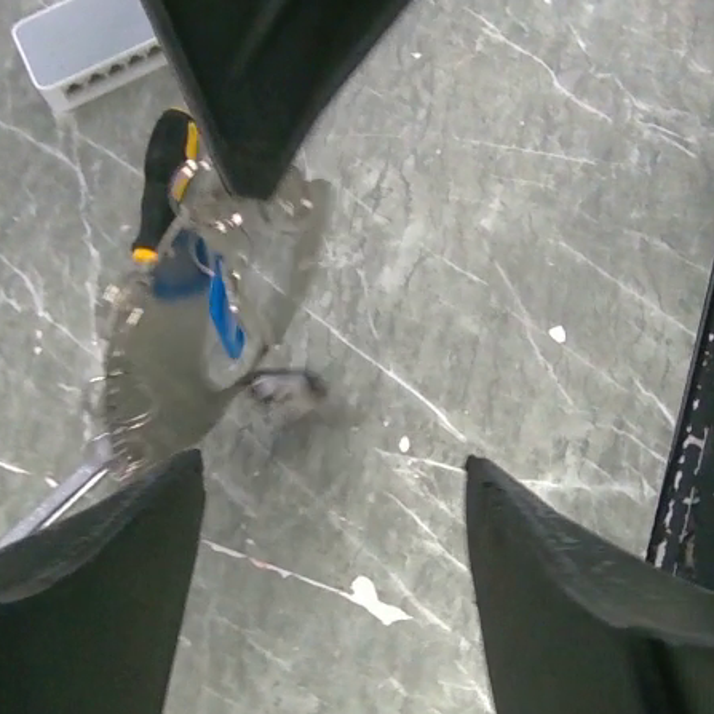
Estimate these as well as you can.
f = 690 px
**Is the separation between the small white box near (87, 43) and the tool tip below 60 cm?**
Yes.

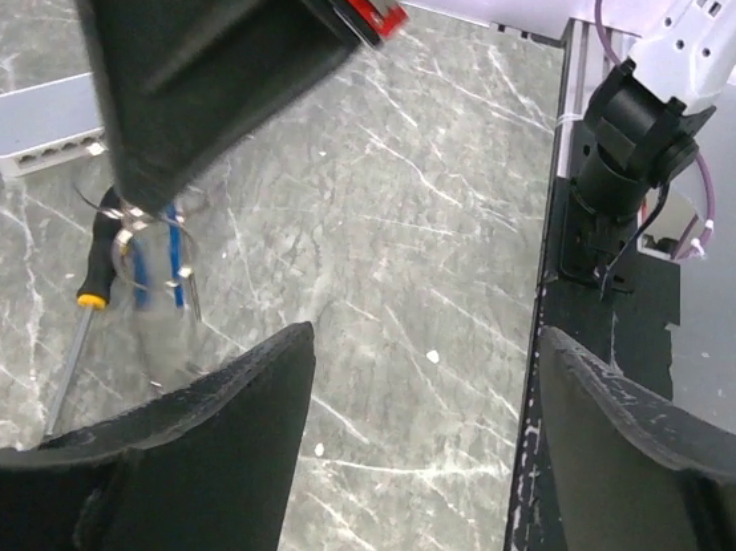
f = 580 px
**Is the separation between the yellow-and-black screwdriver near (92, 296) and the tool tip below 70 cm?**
Yes.

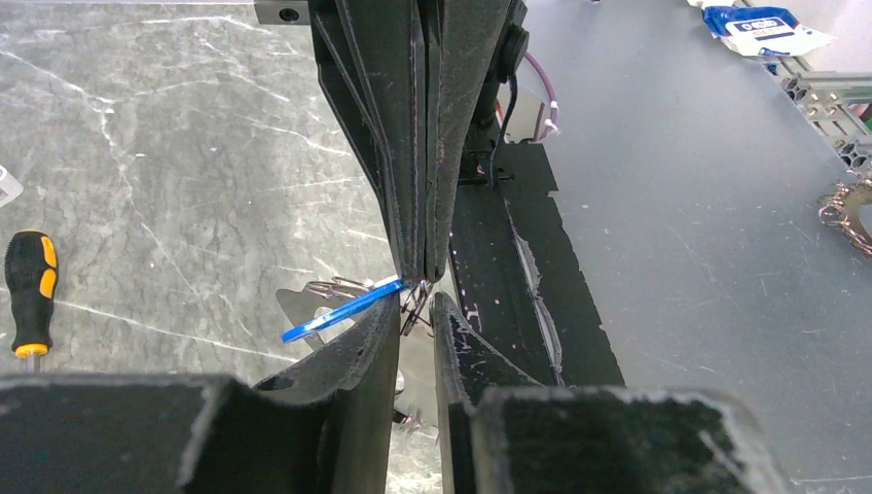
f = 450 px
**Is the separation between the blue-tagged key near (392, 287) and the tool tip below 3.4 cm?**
Yes.

